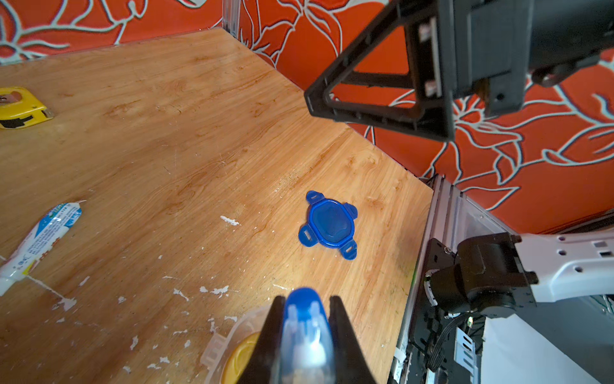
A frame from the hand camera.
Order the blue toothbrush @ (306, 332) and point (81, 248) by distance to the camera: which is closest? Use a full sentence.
Looking at the blue toothbrush @ (306, 332) and point (81, 248), what sits nearer the lens is the blue toothbrush @ (306, 332).

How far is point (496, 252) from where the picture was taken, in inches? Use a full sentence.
The distance between the lens and point (496, 252) is 11.1 in.

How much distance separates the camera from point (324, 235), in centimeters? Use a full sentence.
The camera is separated from point (324, 235) by 35.5 cm.

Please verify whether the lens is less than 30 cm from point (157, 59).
No

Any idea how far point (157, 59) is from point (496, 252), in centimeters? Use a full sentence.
The vector from point (157, 59) to point (496, 252) has a length of 68.1 cm.

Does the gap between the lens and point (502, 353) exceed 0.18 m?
Yes

